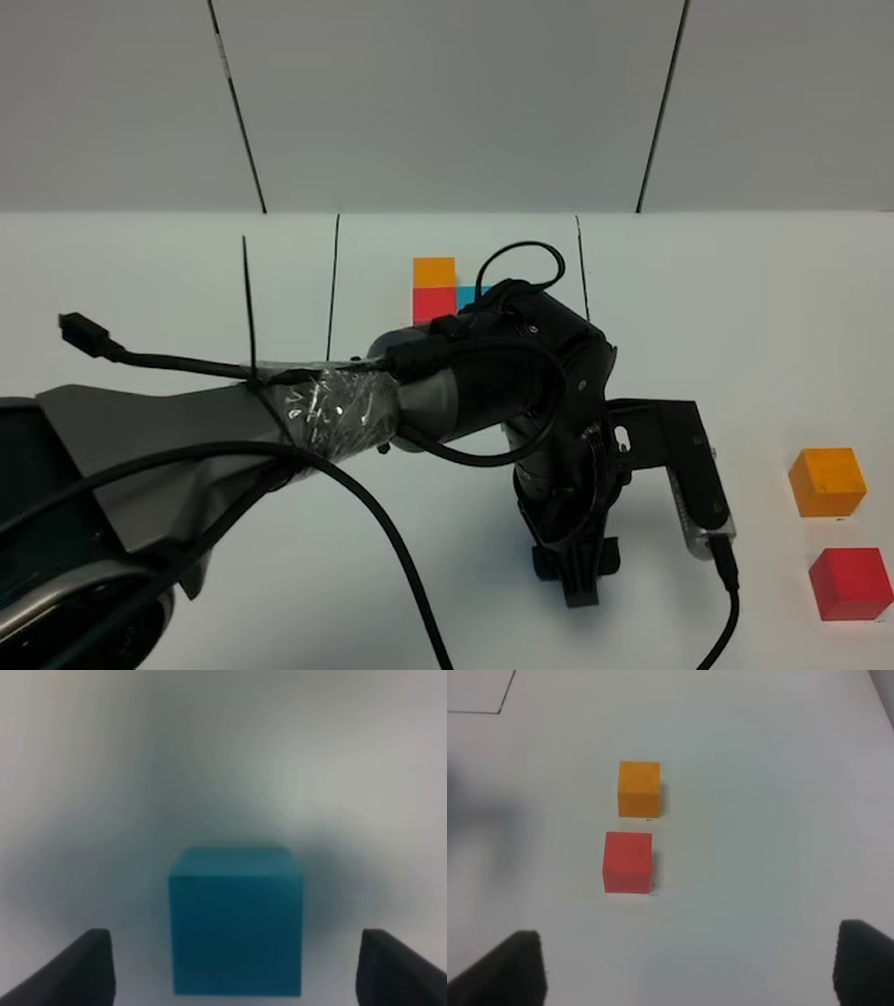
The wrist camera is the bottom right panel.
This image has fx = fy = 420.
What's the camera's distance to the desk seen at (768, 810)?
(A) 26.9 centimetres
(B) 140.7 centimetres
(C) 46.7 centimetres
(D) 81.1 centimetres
(C)
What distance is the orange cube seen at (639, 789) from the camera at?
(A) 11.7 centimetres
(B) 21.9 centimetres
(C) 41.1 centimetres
(C)
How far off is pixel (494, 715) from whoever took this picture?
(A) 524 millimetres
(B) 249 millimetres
(A)
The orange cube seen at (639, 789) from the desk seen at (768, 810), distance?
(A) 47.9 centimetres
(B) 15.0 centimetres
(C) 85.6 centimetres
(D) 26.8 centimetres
(B)
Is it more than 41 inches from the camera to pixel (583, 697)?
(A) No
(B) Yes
(A)
